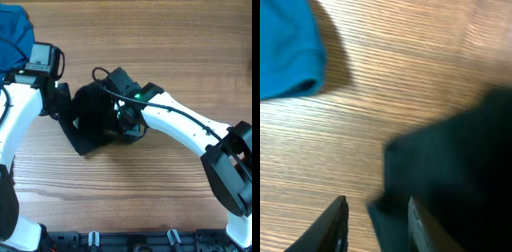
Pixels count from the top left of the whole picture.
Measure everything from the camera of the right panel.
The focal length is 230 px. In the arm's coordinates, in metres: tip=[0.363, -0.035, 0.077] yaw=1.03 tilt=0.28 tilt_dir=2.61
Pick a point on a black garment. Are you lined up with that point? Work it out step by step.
Black garment: at (506, 154)
Going straight down, the gripper lands at: (379, 149)
Offset right in the picture ≈ 0.103 m
Offset up in the picture ≈ -0.002 m
Picture right, in the arm's axes = (cos(yaw), sin(yaw)) = (cos(1.03), sin(1.03)) = (0.515, 0.857)
Picture up, in the arm's axes = (-sin(yaw), cos(yaw)) = (-0.857, 0.515)
Move = offset right × picture right + offset up × picture up = 0.103 × (0.515, 0.857) + (-0.002) × (-0.857, 0.515) = (0.055, 0.087) m
Target = tip + move = (0.363, -0.035) + (0.055, 0.087) = (0.418, 0.052) m
Distance to move = √(0.055² + 0.087²) = 0.103 m
Lined up (within 0.02 m)? 0.103 ≥ 0.02, so no
